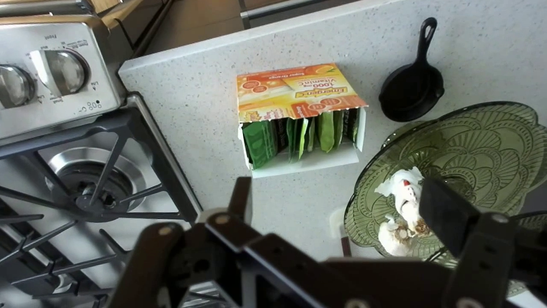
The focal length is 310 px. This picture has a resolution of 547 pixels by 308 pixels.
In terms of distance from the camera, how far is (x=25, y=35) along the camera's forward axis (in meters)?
0.364

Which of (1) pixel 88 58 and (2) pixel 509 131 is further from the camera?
(2) pixel 509 131

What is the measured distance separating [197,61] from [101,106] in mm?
133

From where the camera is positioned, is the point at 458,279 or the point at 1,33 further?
the point at 1,33

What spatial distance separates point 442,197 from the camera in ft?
0.455

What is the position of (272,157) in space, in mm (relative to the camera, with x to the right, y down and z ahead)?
(-4, 3, 384)

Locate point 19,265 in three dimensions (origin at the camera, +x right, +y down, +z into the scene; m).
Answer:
(-0.453, 0.196, 0.555)

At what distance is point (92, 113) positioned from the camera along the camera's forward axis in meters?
0.397

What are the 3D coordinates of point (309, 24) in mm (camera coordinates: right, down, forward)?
(43, -167, 400)

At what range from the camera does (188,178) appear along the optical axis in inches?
20.63

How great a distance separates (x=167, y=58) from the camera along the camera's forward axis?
40.4 cm

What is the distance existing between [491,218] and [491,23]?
1.434 feet

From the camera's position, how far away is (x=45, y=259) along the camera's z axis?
1.919ft

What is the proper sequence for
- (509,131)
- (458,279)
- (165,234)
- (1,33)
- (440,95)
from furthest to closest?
1. (440,95)
2. (509,131)
3. (1,33)
4. (165,234)
5. (458,279)

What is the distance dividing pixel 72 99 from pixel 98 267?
1.325 ft

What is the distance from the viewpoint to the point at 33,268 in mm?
576

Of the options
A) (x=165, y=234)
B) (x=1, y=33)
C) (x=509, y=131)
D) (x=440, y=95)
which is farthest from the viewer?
(x=440, y=95)

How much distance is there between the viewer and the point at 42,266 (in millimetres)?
592

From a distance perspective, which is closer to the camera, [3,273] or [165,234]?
[165,234]

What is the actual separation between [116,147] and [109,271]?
0.375m

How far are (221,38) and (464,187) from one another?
0.405 metres

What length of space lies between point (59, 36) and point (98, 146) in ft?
0.529

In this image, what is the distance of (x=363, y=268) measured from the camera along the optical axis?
0.093 metres
